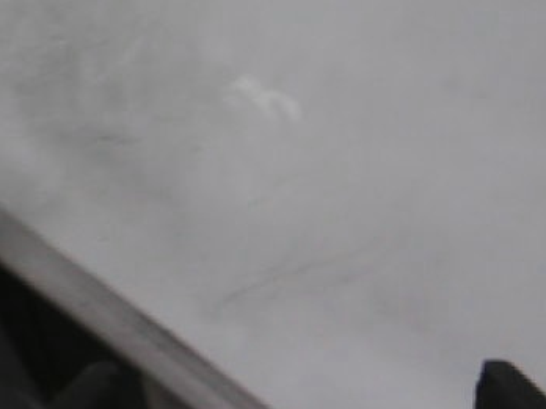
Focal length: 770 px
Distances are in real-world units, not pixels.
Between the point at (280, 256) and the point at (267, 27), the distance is 8.0 cm.
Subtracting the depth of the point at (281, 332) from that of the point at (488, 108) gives -3.9 cm.
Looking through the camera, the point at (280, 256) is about 26.9 cm away.
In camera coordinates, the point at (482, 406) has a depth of 10.4 cm.
